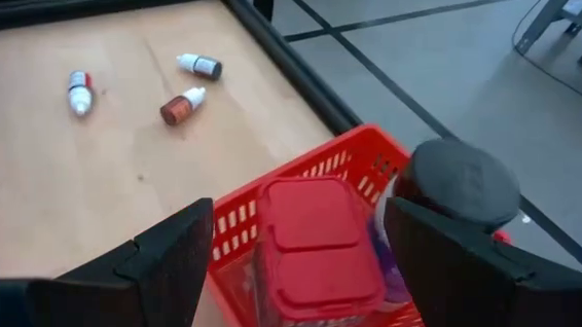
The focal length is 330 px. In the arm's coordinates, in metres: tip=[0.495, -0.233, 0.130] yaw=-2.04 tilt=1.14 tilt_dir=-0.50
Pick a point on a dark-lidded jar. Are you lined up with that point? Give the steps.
Dark-lidded jar: at (460, 181)
Spot straight below the gripper: (285, 264)
Gap right in the picture ≈ 0.068 m
Gap up in the picture ≈ 0.023 m
Picture right, in the arm's axes = (cos(yaw), sin(yaw)) = (cos(-2.04), sin(-2.04)) = (-0.452, -0.892)
Picture up, in the arm's axes = (-sin(yaw), cos(yaw)) = (0.892, -0.452)
Move = gap right × picture right + gap up × picture up = 0.068 × (-0.452, -0.892) + 0.023 × (0.892, -0.452) = (-0.010, -0.071) m
New position = tip + move = (0.495, -0.233) + (-0.010, -0.071) = (0.485, -0.304) m
Length of the move = √((-0.010)² + (-0.071)²) = 0.072 m
Lined up (within 0.02 m)? 0.072 ≥ 0.02, so no
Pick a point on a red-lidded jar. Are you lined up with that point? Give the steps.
Red-lidded jar: at (314, 243)
Spot straight below the gripper: (285, 264)
Gap right in the picture ≈ 0.013 m
Gap up in the picture ≈ 0.010 m
Picture right, in the arm's axes = (cos(yaw), sin(yaw)) = (cos(-2.04), sin(-2.04)) = (-0.452, -0.892)
Picture up, in the arm's axes = (-sin(yaw), cos(yaw)) = (0.892, -0.452)
Move = gap right × picture right + gap up × picture up = 0.013 × (-0.452, -0.892) + 0.010 × (0.892, -0.452) = (0.003, -0.016) m
New position = tip + move = (0.495, -0.233) + (0.003, -0.016) = (0.498, -0.249) m
Length of the move = √(0.003² + (-0.016)²) = 0.016 m
Lined up (within 0.02 m)? 0.016 < 0.02, so yes
